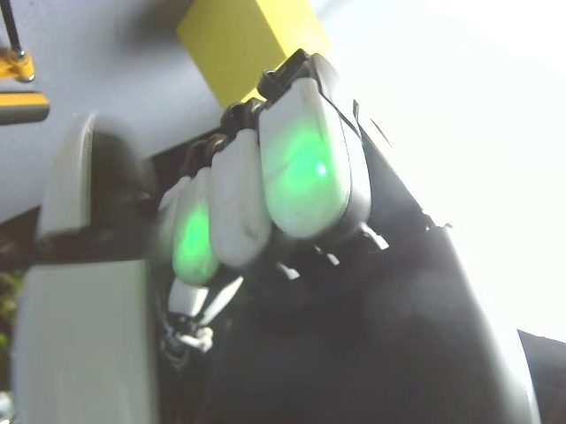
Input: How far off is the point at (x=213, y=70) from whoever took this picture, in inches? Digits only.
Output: 13.1
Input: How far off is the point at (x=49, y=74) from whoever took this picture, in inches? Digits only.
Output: 11.0
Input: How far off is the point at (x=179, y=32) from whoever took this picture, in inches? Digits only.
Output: 13.1
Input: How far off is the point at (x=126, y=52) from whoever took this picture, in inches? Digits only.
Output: 12.5
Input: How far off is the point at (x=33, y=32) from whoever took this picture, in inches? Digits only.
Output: 8.8
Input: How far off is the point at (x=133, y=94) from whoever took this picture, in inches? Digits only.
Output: 16.3
